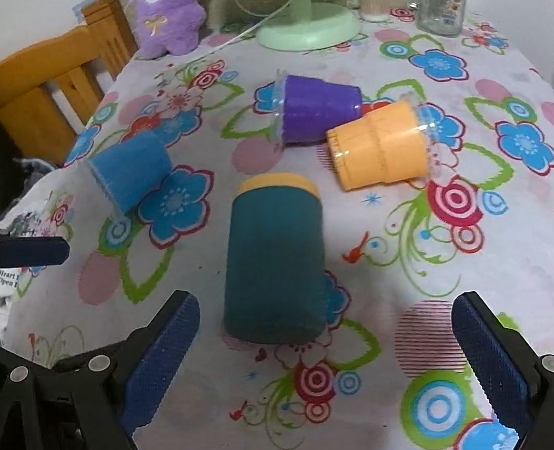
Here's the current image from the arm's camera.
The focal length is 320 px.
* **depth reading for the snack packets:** No snack packets visible.
* **proximity winner pixel (314, 326) vs pixel (349, 46):** Pixel (314, 326).
* **closer to camera (pixel (349, 231) vs pixel (165, 2)):** Pixel (349, 231).
* **pixel of the purple cup:** (320, 108)
* **distance camera to the blue cup near (133, 169):** 27.9 centimeters.
* **orange cup position in the image:** (380, 147)
